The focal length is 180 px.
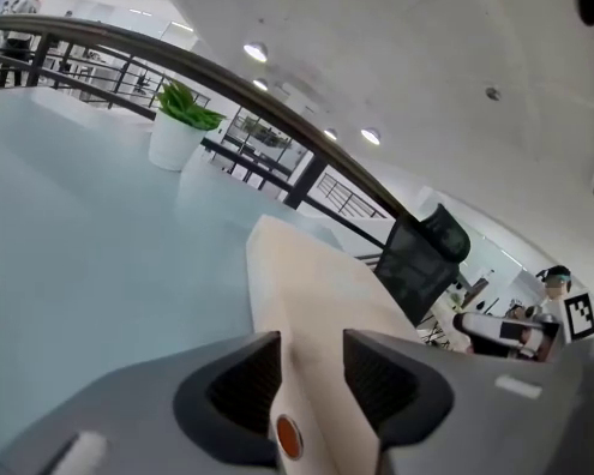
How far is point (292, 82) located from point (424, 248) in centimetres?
605.5

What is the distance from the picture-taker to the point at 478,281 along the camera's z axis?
6.160ft

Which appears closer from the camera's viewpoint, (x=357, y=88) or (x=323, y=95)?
(x=357, y=88)

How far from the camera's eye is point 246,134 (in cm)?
550.3

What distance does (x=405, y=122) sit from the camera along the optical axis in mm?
3431

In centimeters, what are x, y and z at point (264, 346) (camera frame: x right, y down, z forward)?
(-1.7, 5.5, 8.4)

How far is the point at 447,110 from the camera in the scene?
2279 mm

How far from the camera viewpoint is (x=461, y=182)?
2459 millimetres

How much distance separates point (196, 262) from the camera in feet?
0.631

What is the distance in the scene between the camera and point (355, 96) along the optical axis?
12.237 feet

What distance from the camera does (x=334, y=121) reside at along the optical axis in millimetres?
5363

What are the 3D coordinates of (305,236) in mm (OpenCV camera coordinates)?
(11, -1, 244)

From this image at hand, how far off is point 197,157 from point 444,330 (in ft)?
4.894

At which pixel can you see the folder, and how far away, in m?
[316,299], 0.149 m

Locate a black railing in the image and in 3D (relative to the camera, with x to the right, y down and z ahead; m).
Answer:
(287, 120), at (-0.037, -0.377, 0.529)

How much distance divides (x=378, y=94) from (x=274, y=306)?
15.728ft

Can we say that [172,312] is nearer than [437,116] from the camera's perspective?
Yes

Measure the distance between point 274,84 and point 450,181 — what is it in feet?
17.828

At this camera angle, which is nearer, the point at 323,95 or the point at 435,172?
the point at 435,172
